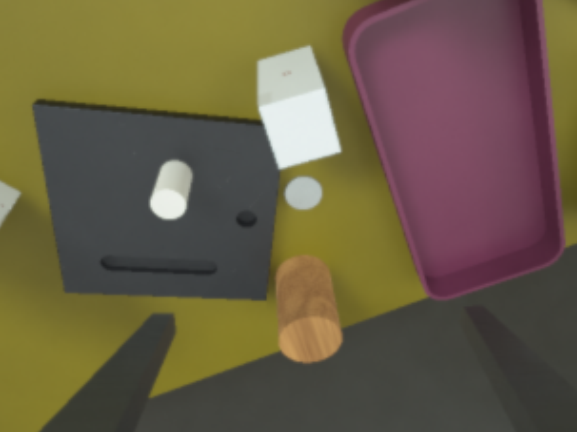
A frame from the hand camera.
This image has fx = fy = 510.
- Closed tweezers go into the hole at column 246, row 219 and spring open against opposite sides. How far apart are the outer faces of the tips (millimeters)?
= 11
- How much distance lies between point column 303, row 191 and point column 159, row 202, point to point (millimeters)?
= 80
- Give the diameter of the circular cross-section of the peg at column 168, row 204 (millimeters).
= 16
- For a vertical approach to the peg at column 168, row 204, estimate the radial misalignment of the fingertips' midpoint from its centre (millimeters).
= 61
